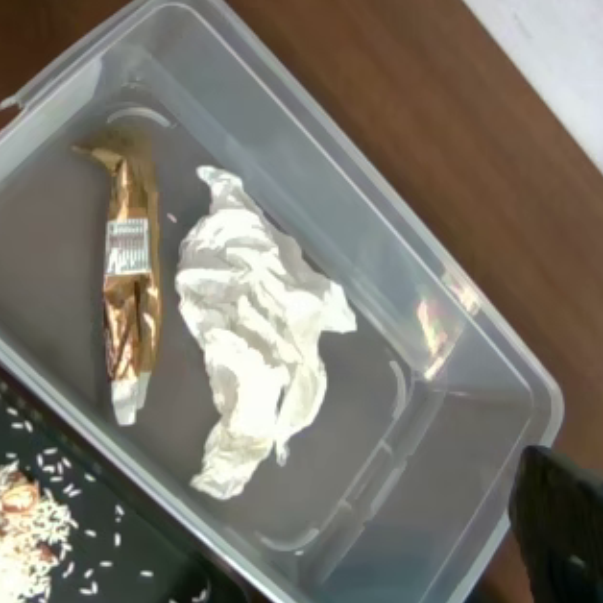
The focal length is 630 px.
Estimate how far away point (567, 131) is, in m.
0.518
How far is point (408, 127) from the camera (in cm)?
46.0
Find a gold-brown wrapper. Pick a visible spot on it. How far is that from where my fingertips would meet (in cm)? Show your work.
Where the fingertips would meet: at (209, 483), depth ≈ 9.5 cm
Gold-brown wrapper: at (127, 281), depth ≈ 34.0 cm
Ahead = object depth - fingertip depth = 34.0 - 9.5 = 24.5 cm
Right of the fingertips ≈ -4.7 cm
Down from the fingertips ≈ -2.4 cm
Straight-line distance = √(ahead² + right² + down²) = √(24.5² + (-4.7)² + (-2.4)²) = 25.1 cm
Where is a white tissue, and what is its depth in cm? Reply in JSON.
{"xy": [252, 331], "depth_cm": 35.3}
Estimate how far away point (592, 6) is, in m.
0.431
